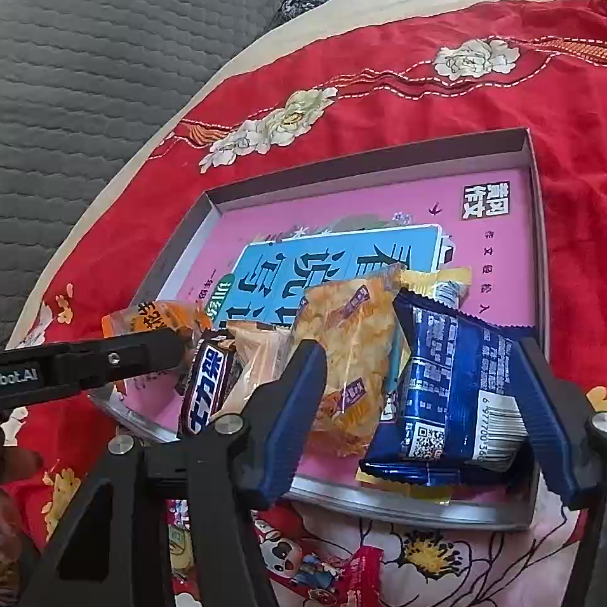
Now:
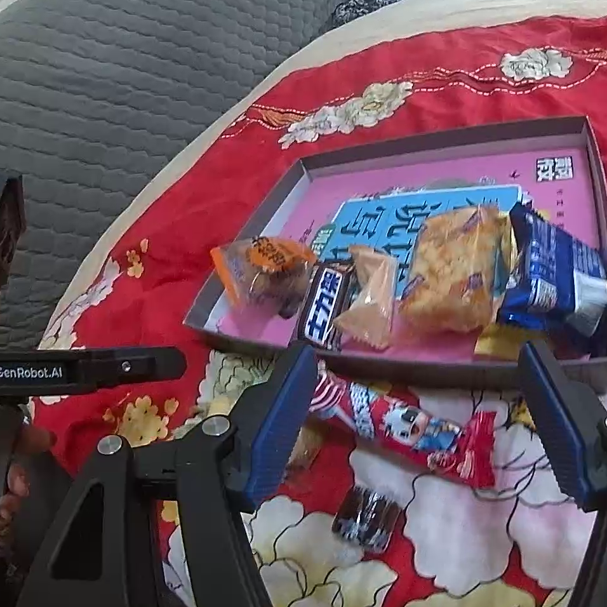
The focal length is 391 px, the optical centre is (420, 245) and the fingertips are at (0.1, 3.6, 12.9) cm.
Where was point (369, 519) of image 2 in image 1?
out of view
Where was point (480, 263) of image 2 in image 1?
[362, 363]
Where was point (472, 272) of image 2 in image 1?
[347, 381]
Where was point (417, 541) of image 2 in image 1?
out of view
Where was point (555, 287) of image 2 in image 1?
[444, 428]
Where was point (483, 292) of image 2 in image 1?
[366, 402]
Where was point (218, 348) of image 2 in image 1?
[122, 425]
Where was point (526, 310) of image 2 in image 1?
[399, 462]
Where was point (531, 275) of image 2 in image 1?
[407, 414]
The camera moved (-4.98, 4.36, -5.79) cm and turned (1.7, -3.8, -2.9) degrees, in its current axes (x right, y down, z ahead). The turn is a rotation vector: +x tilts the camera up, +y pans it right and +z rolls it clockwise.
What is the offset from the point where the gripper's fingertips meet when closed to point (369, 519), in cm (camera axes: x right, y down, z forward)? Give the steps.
In image 1: out of view, so can't triangulate
Depth ≈ 14.5 cm
Right of the camera ≈ -2.3 cm
Down from the camera ≈ 12.5 cm
From the fingertips = (right, down, depth) − fingertips = (-2.3, 12.5, 14.5) − (0.1, 3.6, 12.9) = (-2.4, 8.9, 1.6) cm
Between the fingers? no
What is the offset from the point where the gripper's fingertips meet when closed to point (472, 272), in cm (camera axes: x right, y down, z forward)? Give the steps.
In image 1: (347, 381)
Lens distortion: small
Without the rotation = (347, 381) rotated by (-1.7, 3.8, 2.9) degrees = (366, 389)
Disparity in y = 389 − 272 = 117 px
Pixels from centre = 389 − 245 = 144 px
Depth = (focal length × move down − pixels from centre × move ahead) / disparity = (391 × 4.36 − 144 × (-5.79)) / 117 = (1704.76 − (-833.76)) / 117 = 2538.52 / 117 = 21.7 cm
Right of the camera = (x − centre x) × depth / focal length = (472 − 420) × 21.7 / 391 = 2.9 cm
Down from the camera = (y − centre y) × depth / focal length = (272 − 245) × 21.7 / 391 = 1.5 cm
From the fingertips = (right, down, depth) − fingertips = (2.9, 1.5, 21.7) − (0.1, 3.6, 12.9) = (2.8, -2.1, 8.8) cm
Between the fingers? no
